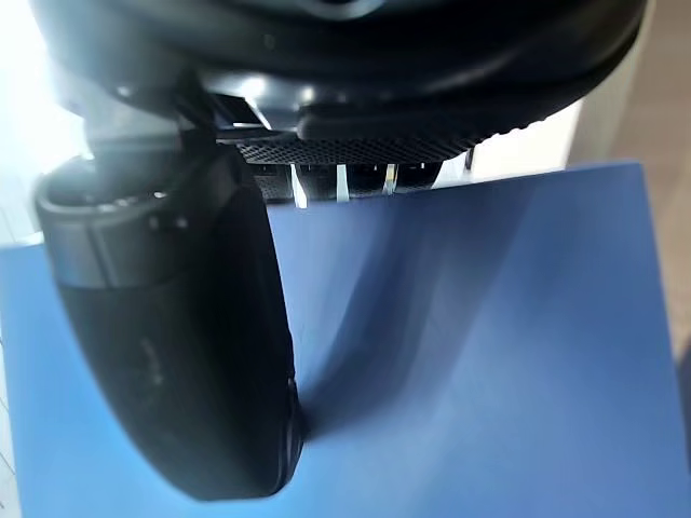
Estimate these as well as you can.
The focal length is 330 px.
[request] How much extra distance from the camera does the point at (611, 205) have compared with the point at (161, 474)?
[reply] 34 mm.
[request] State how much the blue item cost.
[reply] Can't tell from the photo
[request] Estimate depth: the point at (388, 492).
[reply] 97 mm.
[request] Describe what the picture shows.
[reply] A close-up of black gripper parts in front of a flat blue surface, with bright light coming in at the upper left.
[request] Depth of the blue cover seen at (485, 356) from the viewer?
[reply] 100 mm.
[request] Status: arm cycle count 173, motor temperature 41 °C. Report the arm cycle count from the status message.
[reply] 173 cycles
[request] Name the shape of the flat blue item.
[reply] Roughly rectangular
